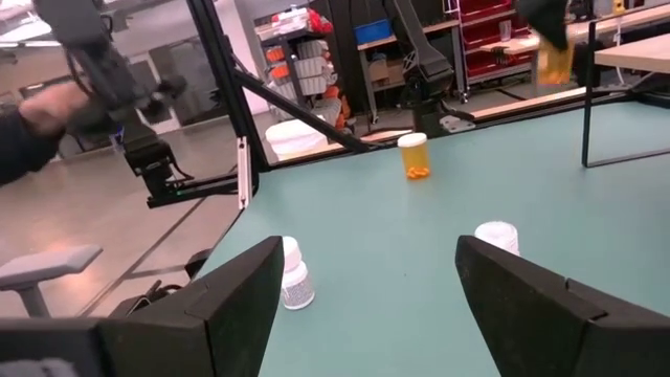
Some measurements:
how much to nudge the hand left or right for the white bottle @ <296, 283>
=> left 5.0 cm
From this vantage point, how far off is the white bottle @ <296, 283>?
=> 32.7 cm
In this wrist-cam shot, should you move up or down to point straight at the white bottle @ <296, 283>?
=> down
